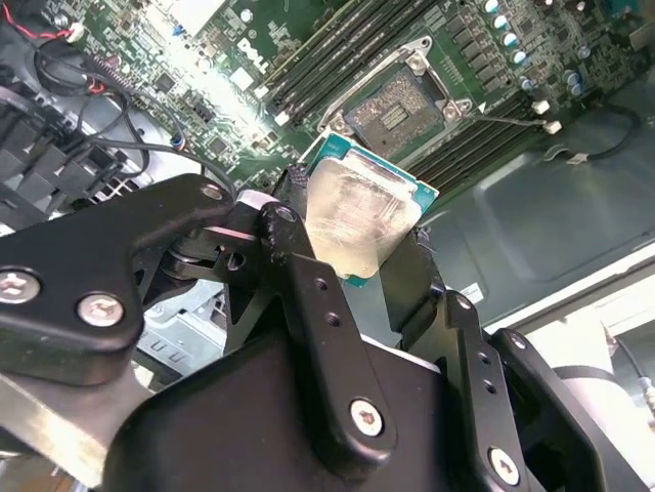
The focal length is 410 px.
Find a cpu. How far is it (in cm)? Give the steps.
Position in the image: (360, 217)
Edge pixels: (306, 185), (400, 240)
Apparent size = sqrt((400 - 306)^2 + (240 - 185)^2) = 109 px
Physical size: about 4.1 cm
Depth = focal length * physical size / apparent size = 410 * 4.1 / 109 = 15.4 cm
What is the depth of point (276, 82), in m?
0.292
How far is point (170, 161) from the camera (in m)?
0.349
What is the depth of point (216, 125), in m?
0.317
